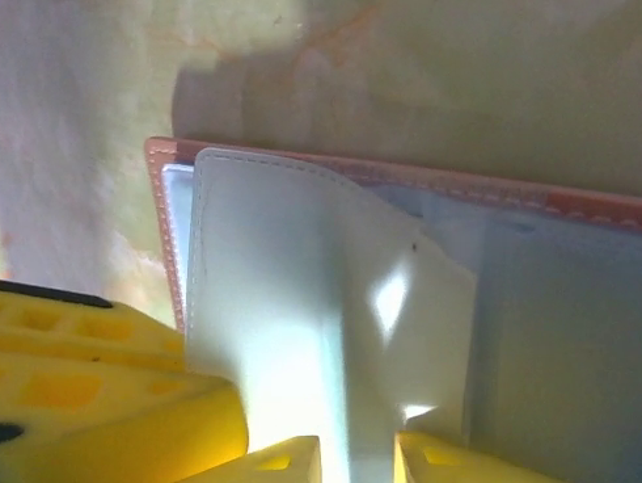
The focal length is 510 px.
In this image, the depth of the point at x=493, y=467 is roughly 72 mm.
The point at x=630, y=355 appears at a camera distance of 62 mm.
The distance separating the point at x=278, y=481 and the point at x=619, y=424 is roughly 48 mm.
